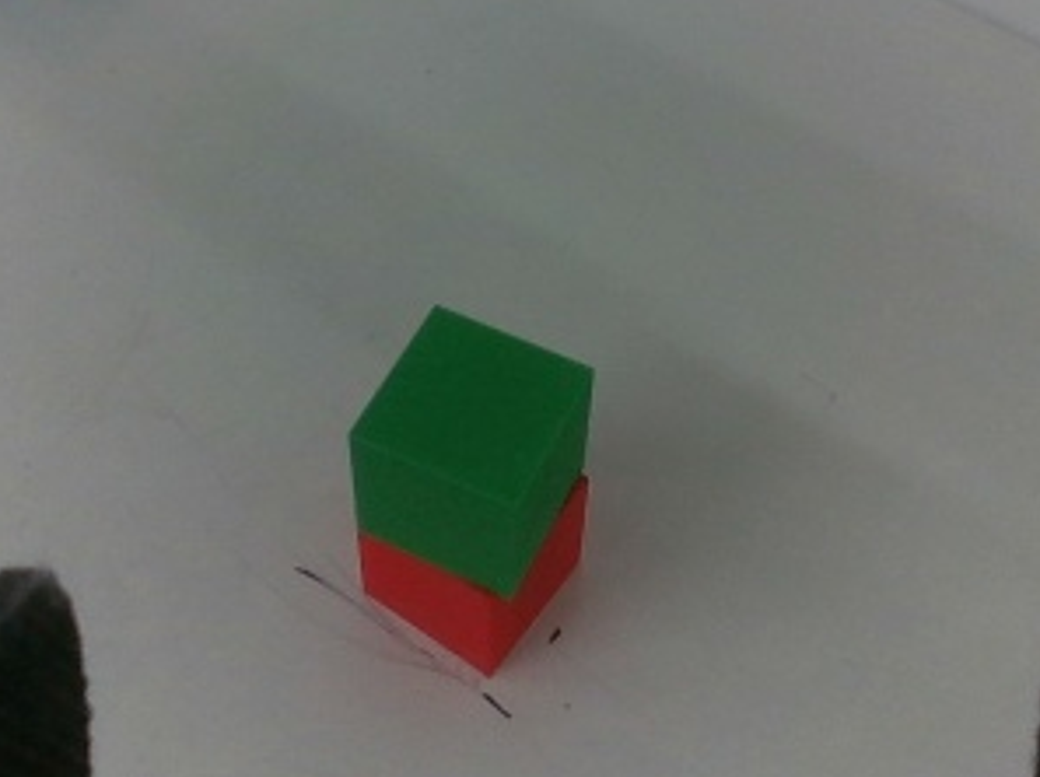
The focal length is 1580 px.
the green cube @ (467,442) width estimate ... 0.060 m.
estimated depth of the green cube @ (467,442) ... 0.413 m.
